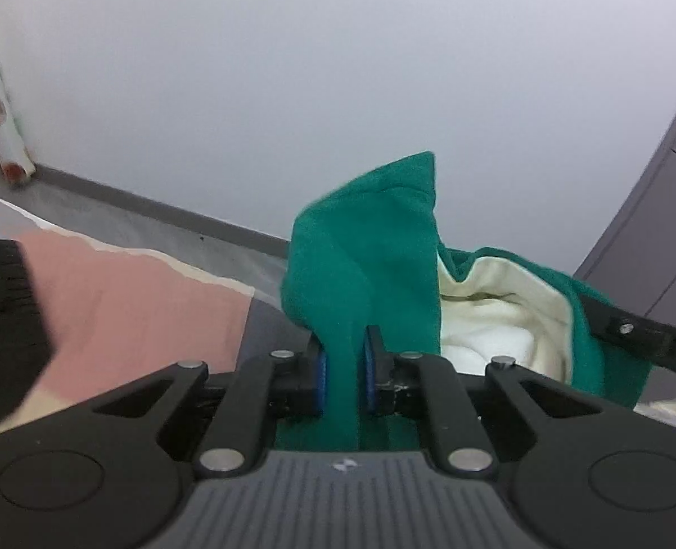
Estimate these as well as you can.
The actual distance between the surface at (551, 158) and the surface at (129, 78) is close to 139.6 cm.
A string stretched from the surface at (580, 132) to the surface at (109, 348) would measure 144.0 cm.
The direct distance between the surface at (513, 242) and the surface at (119, 33) works out to 151.7 cm.
Relative to the camera, the surface at (551, 158) sits at a depth of 124.8 cm.
The depth gap between the surface at (109, 348) and the farther surface at (513, 242) is 119.8 cm.
Between the surface at (580, 132) and the surface at (119, 33), the greater distance from the camera belongs to the surface at (580, 132).
